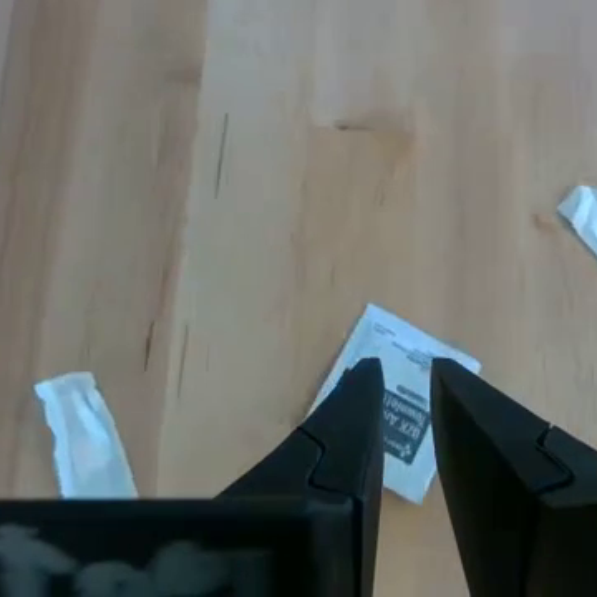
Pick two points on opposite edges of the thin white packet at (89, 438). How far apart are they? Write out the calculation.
Actual span ≈ 2.0 cm
Endpoints: (56, 447), (117, 432)
Apparent span = √((117 − 56)² + (447 − 432)²) = 63 px
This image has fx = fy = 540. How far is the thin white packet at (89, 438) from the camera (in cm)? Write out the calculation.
Distance = focal length × actual span / apparent span = 540 × 2.0 / 63 = 17.1 cm
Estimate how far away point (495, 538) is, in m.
0.071
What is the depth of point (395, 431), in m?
0.196
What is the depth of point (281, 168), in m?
0.215
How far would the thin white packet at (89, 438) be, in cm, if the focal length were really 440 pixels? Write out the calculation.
Distance = focal length × actual span / apparent span = 440 × 2.0 / 63 = 14.0 cm
